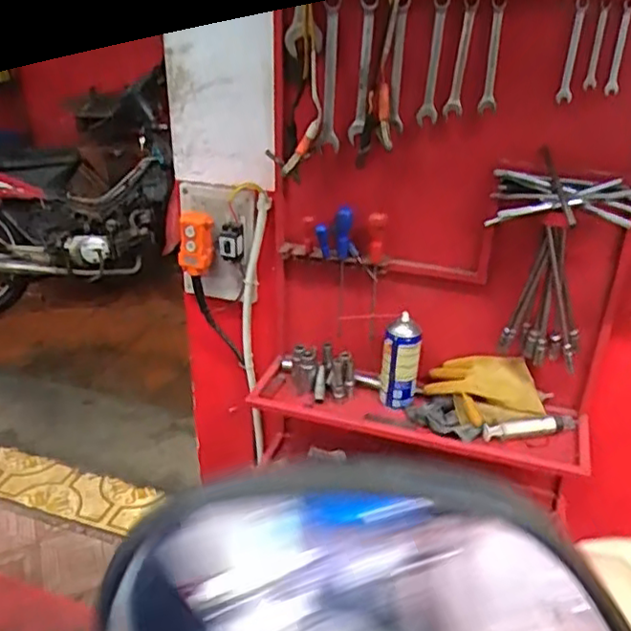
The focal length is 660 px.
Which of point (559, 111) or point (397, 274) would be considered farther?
point (397, 274)

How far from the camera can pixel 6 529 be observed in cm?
199.1

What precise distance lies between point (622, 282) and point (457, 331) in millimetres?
280

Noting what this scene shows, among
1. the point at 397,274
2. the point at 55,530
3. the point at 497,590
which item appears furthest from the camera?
the point at 55,530

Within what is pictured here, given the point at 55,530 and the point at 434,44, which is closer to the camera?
the point at 434,44

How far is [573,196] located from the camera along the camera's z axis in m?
0.921

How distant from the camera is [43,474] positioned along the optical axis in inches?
81.32

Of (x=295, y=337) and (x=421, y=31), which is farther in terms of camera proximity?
(x=295, y=337)

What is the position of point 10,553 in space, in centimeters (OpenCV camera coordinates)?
(-90.8, 70.8, 194.6)

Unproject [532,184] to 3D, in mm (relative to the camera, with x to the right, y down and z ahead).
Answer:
(313, -189, 950)

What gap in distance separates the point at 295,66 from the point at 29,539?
168.2 centimetres

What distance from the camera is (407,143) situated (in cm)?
101.4

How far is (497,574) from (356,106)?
2.251ft

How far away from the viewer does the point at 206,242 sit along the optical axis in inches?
48.26

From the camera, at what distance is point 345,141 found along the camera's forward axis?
1.037 m

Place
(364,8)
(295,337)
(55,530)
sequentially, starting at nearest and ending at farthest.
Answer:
(364,8) < (295,337) < (55,530)

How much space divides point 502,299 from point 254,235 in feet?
1.437

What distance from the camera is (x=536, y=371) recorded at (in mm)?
1135

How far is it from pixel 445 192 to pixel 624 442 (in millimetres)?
554

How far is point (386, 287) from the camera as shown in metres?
1.146

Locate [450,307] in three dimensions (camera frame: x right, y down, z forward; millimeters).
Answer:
(237, -14, 1147)

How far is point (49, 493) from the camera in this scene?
2045 millimetres

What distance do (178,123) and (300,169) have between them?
206 millimetres
